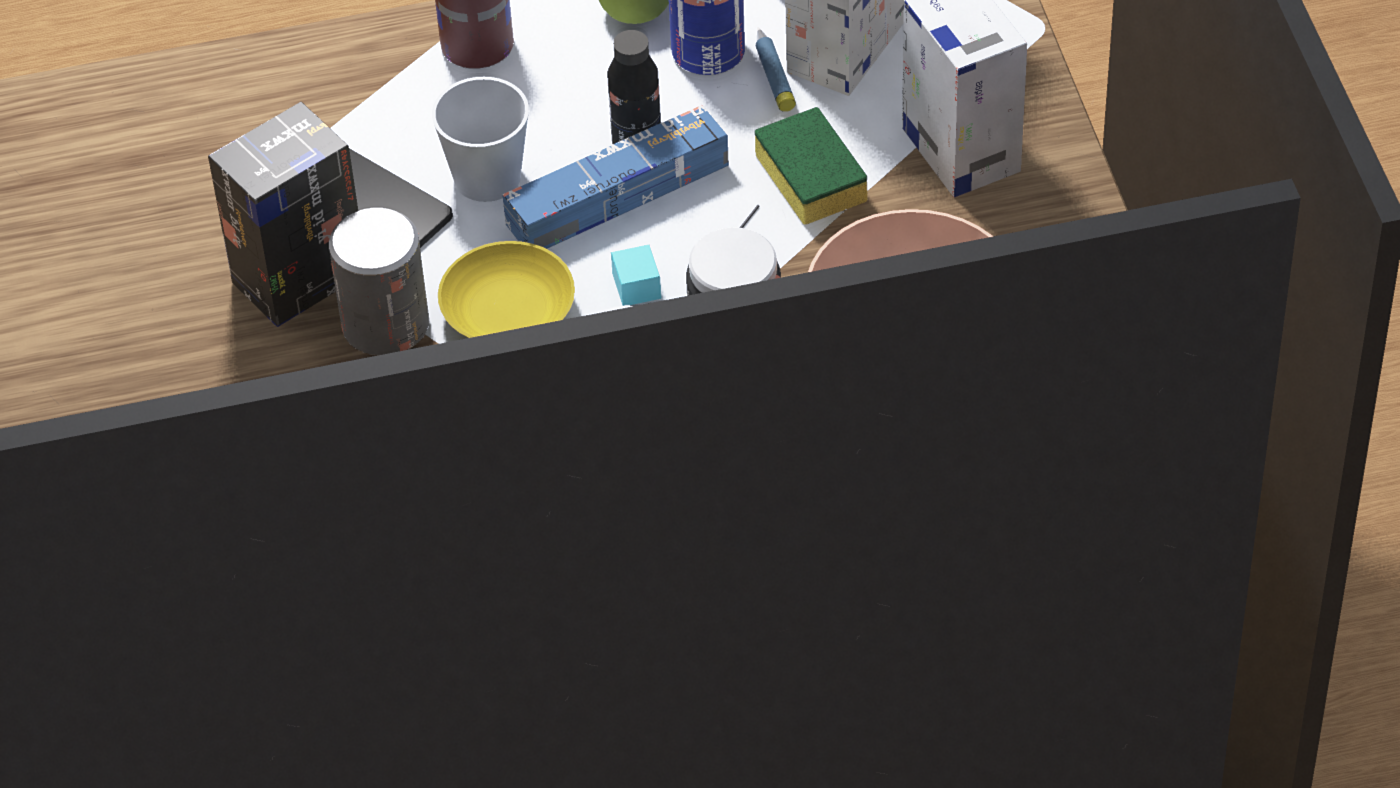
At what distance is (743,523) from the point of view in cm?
289.7

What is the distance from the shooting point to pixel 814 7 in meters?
3.27

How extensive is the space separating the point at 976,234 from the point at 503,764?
591 millimetres

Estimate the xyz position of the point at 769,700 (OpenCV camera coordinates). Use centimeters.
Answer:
(5.7, 25.1, 308.4)

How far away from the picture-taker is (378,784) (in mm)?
3048

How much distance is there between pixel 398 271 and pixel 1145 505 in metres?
0.64

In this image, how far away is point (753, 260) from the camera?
3.06m

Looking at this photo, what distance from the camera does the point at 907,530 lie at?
2952 mm

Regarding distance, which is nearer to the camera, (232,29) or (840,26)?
(840,26)

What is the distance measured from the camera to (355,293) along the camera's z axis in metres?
3.09

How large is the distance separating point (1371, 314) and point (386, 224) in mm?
806

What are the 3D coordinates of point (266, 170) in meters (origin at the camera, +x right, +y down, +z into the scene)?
(-0.354, -0.183, 3.072)

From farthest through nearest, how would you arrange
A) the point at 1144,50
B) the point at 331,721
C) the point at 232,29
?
the point at 232,29
the point at 1144,50
the point at 331,721

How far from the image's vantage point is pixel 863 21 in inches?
129.41

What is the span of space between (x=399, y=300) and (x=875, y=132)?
473mm

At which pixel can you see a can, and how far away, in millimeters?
(379,281), 3073 millimeters

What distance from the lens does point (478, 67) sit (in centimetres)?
335.5

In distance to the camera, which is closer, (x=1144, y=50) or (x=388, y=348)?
(x=388, y=348)
